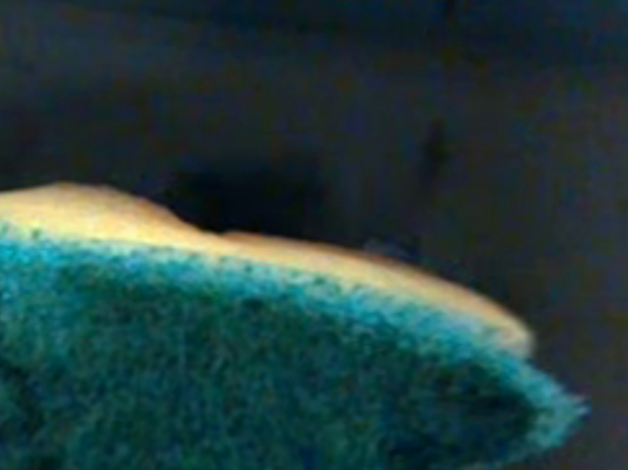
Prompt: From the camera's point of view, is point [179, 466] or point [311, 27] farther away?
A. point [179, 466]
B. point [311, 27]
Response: B

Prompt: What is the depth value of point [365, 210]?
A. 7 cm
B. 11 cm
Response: B

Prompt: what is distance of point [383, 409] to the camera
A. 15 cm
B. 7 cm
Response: B

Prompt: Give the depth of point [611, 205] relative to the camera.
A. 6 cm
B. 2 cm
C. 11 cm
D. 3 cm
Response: C

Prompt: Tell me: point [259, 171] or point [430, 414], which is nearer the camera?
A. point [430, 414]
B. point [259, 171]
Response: A

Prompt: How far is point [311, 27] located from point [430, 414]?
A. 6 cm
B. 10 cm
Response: A

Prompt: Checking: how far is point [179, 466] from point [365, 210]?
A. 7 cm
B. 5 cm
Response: B

